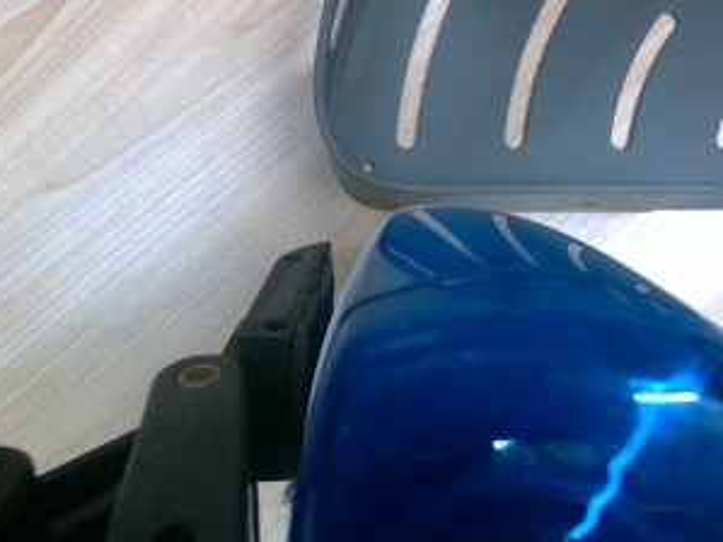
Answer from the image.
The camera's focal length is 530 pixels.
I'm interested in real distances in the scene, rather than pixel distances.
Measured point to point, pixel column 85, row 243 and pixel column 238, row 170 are 6.2 cm apart.
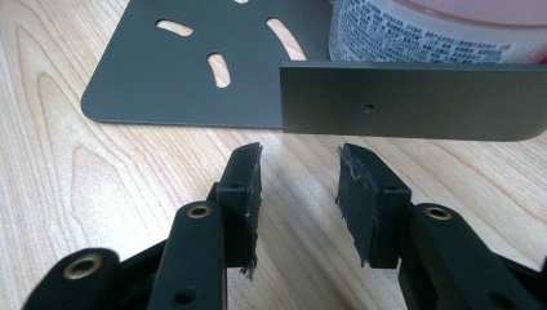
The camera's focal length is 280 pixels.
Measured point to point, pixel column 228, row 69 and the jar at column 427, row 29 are 9.2 cm apart.
